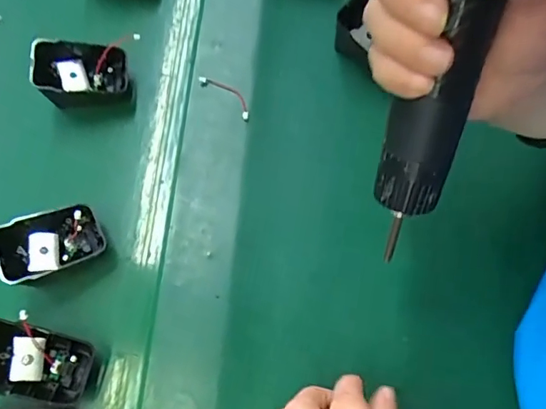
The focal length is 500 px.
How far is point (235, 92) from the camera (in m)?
0.387
